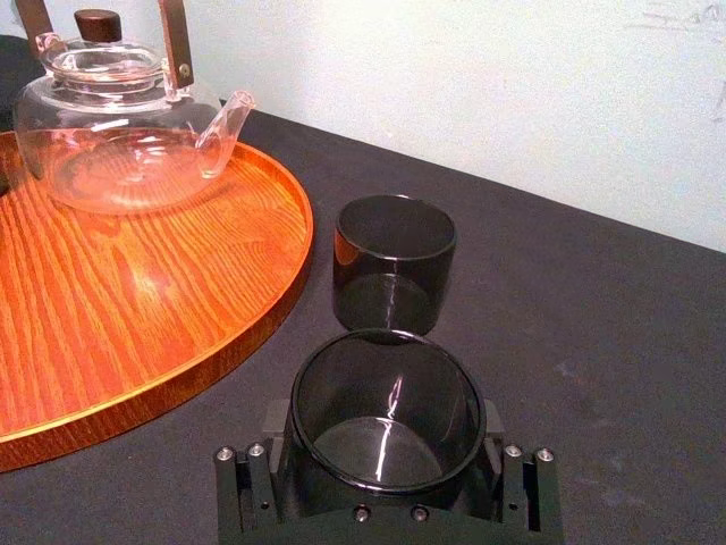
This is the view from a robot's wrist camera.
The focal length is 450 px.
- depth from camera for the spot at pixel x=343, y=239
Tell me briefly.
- Around 22.4 centimetres.
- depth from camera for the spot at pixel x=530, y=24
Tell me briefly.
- Around 35.5 centimetres.
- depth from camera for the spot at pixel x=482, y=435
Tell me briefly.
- Around 15.9 centimetres.
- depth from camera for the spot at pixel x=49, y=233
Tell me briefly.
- Around 30.0 centimetres.
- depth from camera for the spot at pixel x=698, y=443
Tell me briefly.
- Around 21.0 centimetres.
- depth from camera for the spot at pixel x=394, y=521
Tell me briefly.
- Around 11.9 centimetres.
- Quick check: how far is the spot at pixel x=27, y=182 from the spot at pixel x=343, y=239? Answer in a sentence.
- It comes to 29.1 centimetres.
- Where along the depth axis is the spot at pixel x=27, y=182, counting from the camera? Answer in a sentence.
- I'd say 35.1 centimetres.
